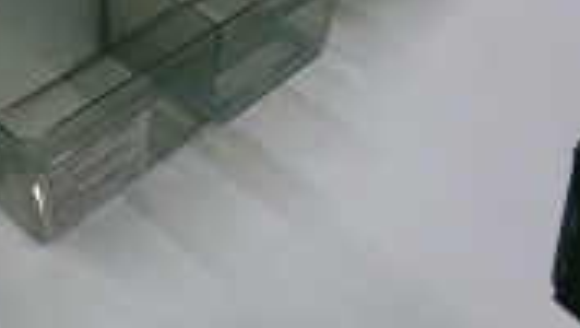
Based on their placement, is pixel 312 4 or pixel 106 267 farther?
pixel 312 4

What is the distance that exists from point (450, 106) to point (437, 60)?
22 mm

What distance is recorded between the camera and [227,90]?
0.586ft

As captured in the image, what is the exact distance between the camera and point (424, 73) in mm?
250

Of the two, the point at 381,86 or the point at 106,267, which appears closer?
the point at 106,267

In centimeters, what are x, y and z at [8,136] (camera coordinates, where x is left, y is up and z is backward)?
(6.1, 0.6, -14.8)

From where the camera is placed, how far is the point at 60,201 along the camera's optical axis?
0.558 ft

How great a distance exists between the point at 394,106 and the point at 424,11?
0.056 metres

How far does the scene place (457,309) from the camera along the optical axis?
19.0 cm

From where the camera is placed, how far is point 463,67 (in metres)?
0.256

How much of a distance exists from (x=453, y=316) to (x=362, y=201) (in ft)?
0.129

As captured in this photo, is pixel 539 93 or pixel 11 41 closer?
pixel 11 41

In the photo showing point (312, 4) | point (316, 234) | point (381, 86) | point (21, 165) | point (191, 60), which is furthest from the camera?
point (381, 86)

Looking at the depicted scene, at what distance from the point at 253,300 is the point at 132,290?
3.0 centimetres

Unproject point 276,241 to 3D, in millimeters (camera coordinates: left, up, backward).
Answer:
(4, -20, -194)

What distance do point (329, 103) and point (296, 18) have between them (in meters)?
0.031

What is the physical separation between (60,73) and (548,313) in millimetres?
152

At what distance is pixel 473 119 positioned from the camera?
23.9 cm

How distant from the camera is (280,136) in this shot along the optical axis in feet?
0.721

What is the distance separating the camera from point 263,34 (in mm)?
195

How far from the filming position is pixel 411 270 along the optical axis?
0.196 meters

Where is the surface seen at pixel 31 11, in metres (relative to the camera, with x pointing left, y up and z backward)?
(0.073, 0.043, -0.190)

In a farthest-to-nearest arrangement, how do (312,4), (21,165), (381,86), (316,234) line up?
(381,86) > (312,4) > (316,234) > (21,165)
